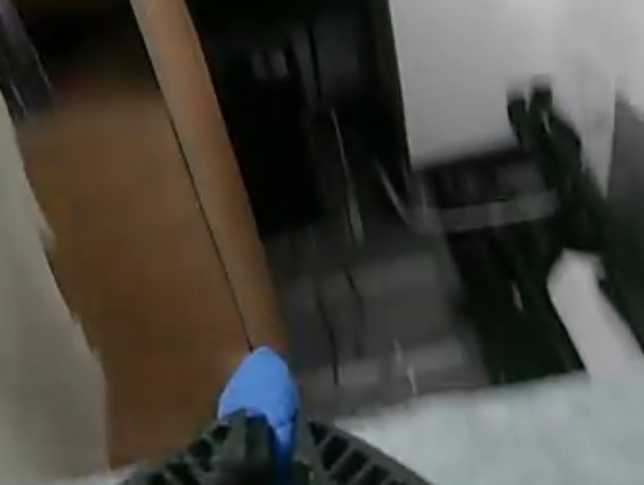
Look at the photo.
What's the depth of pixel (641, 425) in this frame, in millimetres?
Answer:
Roughly 408 mm.
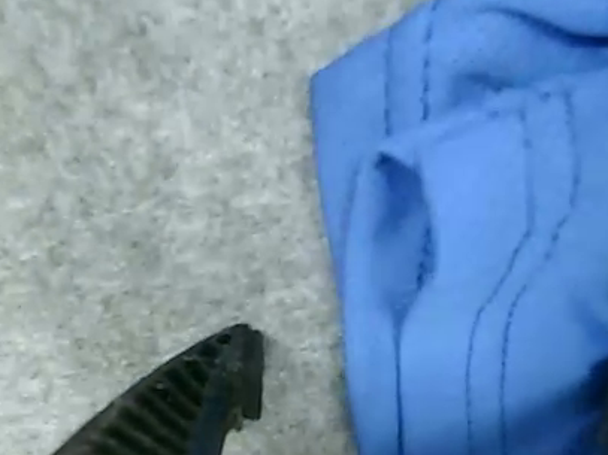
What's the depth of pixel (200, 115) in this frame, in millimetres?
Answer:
Roughly 99 mm.
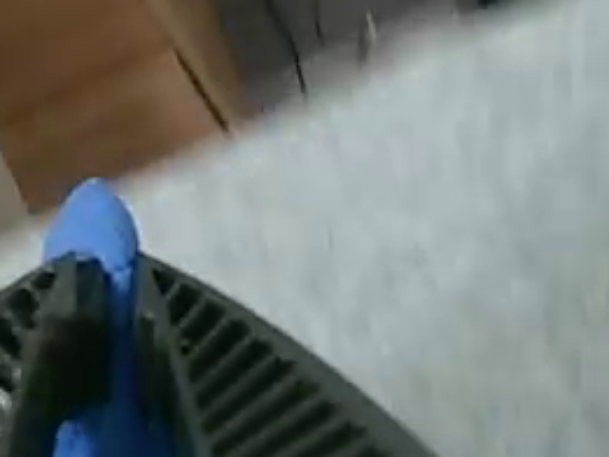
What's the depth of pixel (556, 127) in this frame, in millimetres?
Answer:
Roughly 329 mm.
